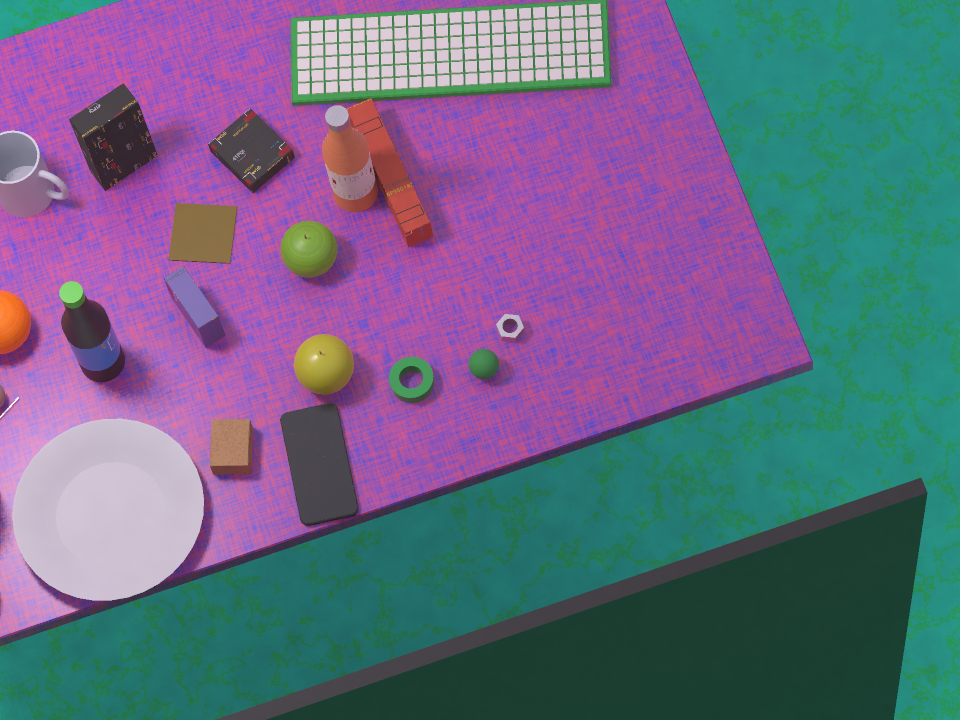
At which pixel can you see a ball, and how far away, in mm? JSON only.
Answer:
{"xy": [483, 364], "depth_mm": 4421}

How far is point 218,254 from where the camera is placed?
178.98 inches

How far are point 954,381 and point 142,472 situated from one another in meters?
1.554

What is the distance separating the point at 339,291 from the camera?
177.80 inches

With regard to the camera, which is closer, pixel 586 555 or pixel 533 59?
pixel 533 59

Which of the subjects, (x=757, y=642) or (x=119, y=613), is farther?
(x=119, y=613)

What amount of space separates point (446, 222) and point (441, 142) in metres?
0.119

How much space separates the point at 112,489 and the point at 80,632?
0.985 metres

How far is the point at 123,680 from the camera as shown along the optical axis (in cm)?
533.1

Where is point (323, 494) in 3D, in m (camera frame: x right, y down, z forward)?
(-0.202, 0.174, 4.400)

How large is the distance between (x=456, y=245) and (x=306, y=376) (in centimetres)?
28.6

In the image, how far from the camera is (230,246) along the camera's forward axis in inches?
179.10

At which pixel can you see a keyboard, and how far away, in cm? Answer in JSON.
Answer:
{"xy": [450, 52], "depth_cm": 462.3}

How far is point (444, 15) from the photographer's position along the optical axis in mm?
4642

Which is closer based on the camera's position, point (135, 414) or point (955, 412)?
point (135, 414)

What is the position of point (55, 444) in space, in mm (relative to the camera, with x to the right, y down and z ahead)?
(-553, 110, 4437)

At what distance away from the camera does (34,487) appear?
174.13 inches

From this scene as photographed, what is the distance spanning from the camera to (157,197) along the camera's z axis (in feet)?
15.051

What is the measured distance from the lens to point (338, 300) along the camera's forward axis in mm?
4511
